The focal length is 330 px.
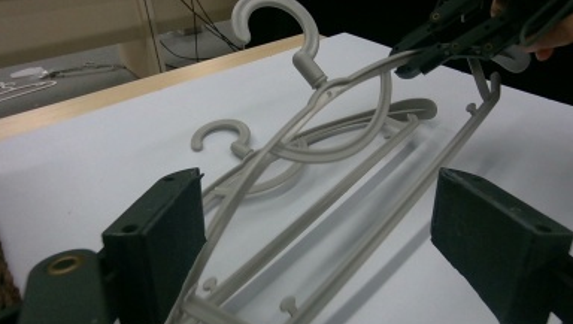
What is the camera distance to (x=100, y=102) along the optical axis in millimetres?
466

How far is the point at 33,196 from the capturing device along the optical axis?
0.955 ft

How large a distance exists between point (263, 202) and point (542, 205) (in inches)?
10.23

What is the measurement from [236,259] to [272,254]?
0.029 m

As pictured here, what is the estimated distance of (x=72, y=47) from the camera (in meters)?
1.424

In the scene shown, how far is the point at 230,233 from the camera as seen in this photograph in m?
0.264

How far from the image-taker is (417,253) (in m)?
0.254

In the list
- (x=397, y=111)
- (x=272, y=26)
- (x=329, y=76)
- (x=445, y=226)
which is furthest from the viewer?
(x=272, y=26)

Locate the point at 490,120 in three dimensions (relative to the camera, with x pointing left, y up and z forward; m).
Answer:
(-0.262, 0.054, 0.409)

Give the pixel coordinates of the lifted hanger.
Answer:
(349, 202)

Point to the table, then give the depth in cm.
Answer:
(111,157), 33.7 cm

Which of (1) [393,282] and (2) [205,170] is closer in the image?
(1) [393,282]

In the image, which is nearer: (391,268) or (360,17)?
(391,268)

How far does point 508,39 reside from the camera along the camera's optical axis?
0.755 feet

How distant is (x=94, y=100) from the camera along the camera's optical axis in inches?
18.46

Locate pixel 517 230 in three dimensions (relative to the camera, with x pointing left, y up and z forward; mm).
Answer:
(-50, -15, 69)

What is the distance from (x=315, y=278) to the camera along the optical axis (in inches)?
9.25

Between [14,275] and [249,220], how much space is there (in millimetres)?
172

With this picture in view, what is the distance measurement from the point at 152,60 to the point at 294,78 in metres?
1.430
